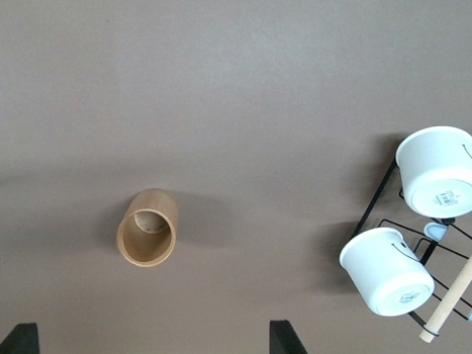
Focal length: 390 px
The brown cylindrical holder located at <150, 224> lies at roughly 0.643 meters from the camera.
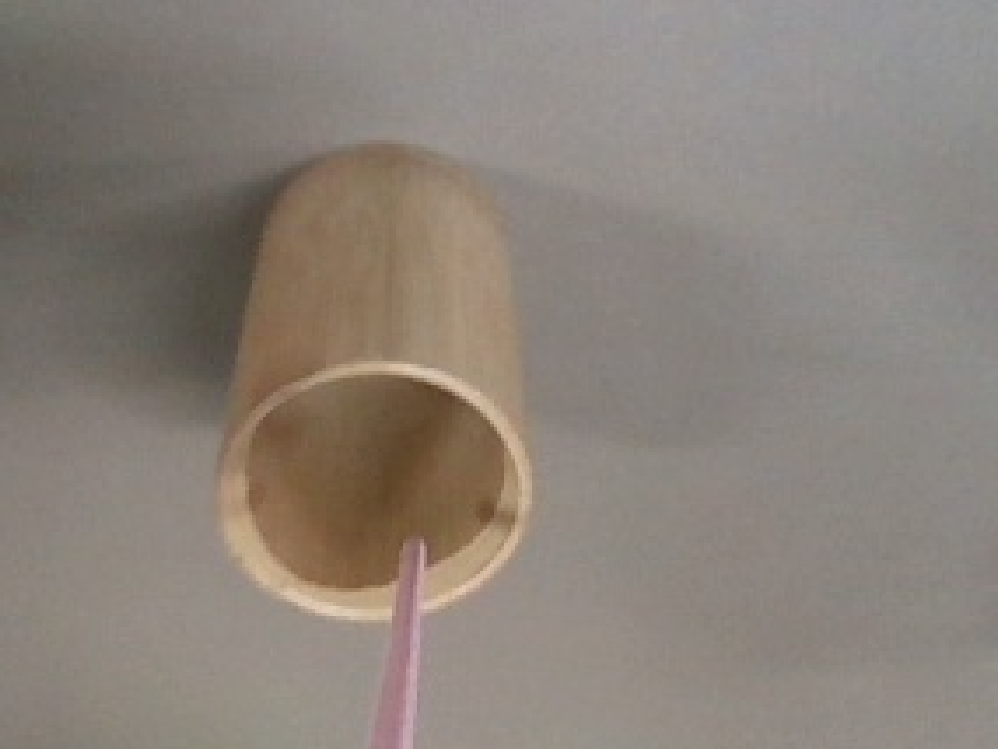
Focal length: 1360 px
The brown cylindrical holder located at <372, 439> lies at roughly 0.410 meters from the camera.
